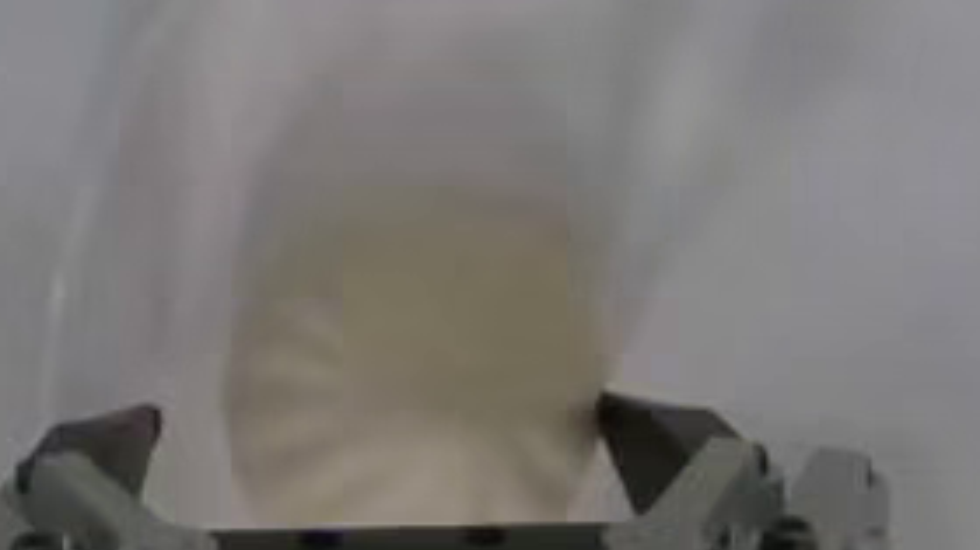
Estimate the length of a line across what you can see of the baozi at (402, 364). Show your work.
True size ≈ 8.1 cm
Edge pixels: (229, 364), (603, 364)
Size in pixels = 603 - 229 = 374 px
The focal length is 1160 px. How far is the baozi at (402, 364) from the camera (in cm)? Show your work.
Depth = focal length * true size / size in pixels = 1160 * 8.1 / 374 = 25.1 cm
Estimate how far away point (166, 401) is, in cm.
24.3
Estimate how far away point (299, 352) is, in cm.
24.8
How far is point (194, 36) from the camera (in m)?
0.234
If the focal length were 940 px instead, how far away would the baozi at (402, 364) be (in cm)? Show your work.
Depth = focal length * true size / size in pixels = 940 * 8.1 / 374 = 20.4 cm
